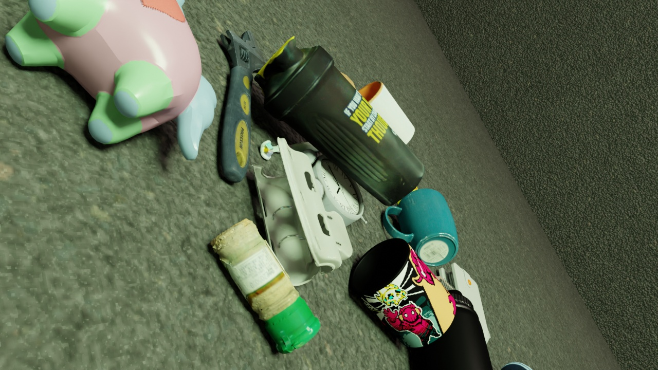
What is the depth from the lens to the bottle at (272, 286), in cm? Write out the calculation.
Edge pixels: (228, 228), (303, 345)
Physical span across the view ~ 11.4 cm
Apparent span = sqrt((303 - 228)**2 + (345 - 228)**2) = 139 px
Focal length ~ 470 px
Distance from the camera = focal length * physical span / apparent span = 470 * 11.4 / 139 = 38.5 cm
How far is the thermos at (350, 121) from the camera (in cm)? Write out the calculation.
Edge pixels: (272, 56), (409, 193)
Physical span across the view ~ 22.8 cm
Apparent span = sqrt((409 - 272)**2 + (193 - 56)**2) = 194 px
Distance from the camera = focal length * physical span / apparent span = 470 * 22.8 / 194 = 55.2 cm
